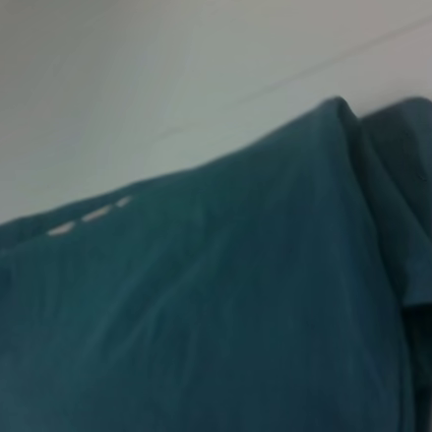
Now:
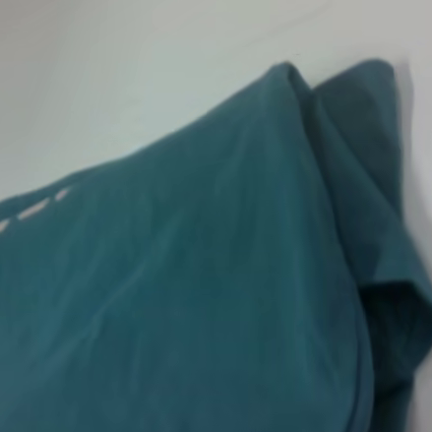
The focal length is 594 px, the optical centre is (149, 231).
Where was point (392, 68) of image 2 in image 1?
out of view
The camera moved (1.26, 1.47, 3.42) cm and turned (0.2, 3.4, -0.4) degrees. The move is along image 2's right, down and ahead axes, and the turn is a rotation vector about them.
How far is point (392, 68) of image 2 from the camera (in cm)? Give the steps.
In image 1: out of view, so can't triangulate
Depth ≈ 29.2 cm
